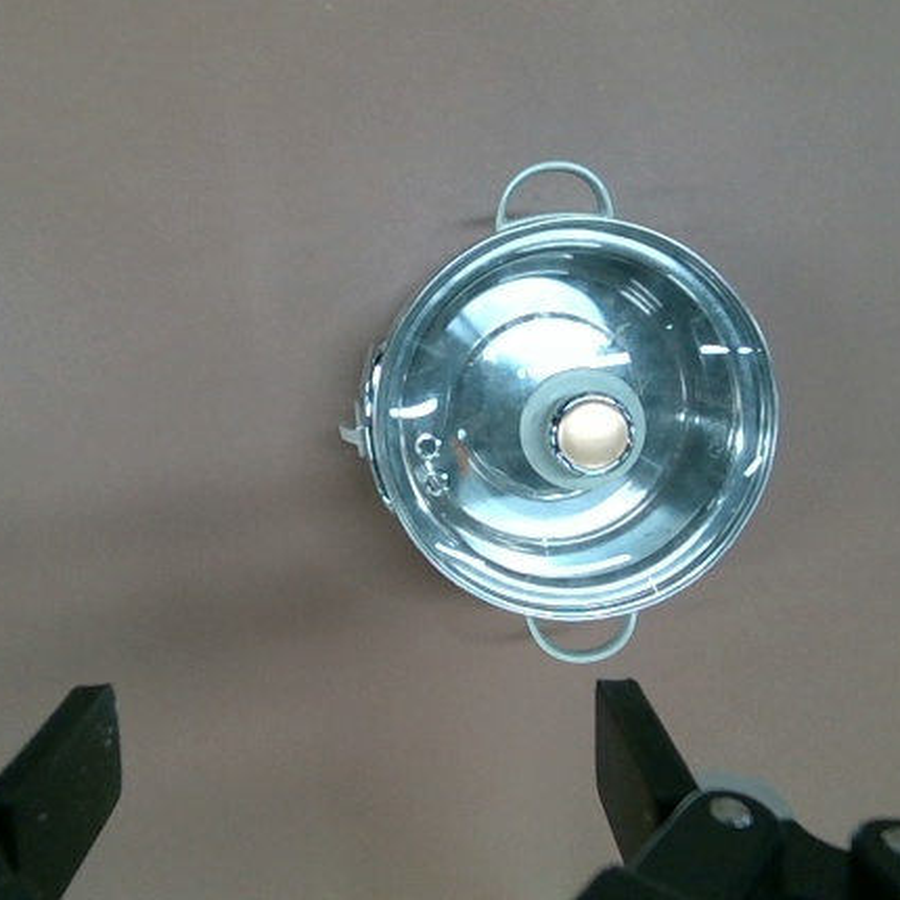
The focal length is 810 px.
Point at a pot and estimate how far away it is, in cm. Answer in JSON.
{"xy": [566, 428], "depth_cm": 42.7}
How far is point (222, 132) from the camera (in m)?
0.594
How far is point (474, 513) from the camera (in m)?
0.547
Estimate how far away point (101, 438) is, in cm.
61.3
